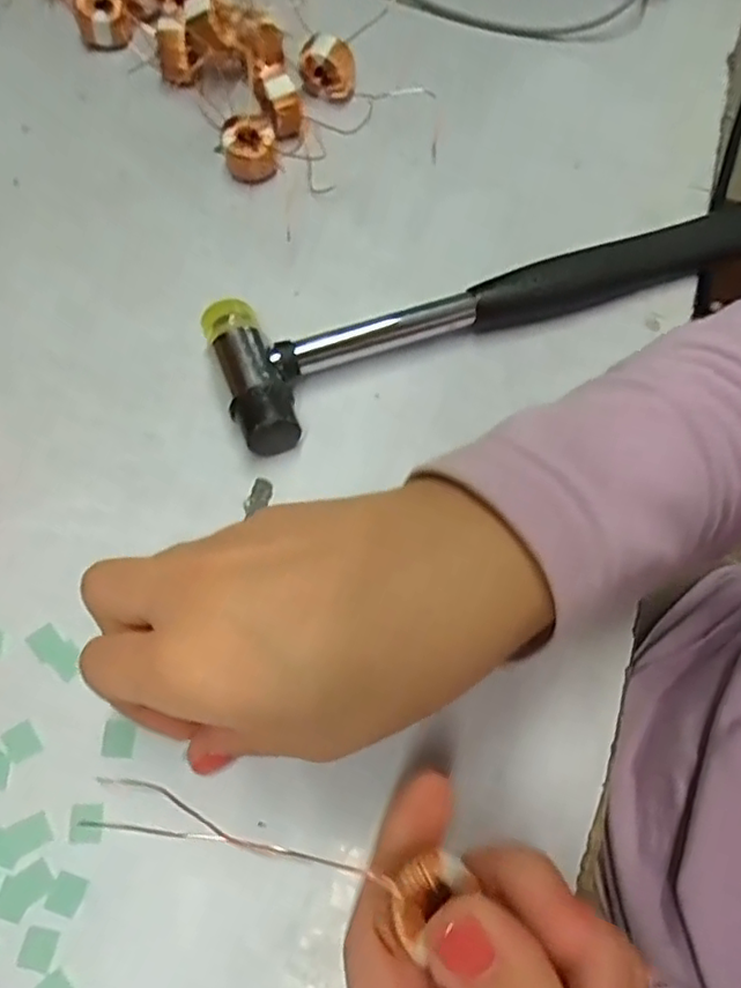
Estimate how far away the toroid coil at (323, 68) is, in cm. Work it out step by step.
Edge pixels: (327, 34), (327, 102)
True size: about 3.2 cm
Size in the image = 102 - 34 = 68 px
Focal length: about 680 px
Distance = focal length * true size / size in the image = 680 * 3.2 / 68 = 32.0 cm
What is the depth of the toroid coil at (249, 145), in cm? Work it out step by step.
Edge pixels: (249, 114), (249, 185)
True size: about 3.2 cm
Size in the image = 185 - 114 = 71 px
Distance = focal length * true size / size in the image = 680 * 3.2 / 71 = 30.6 cm
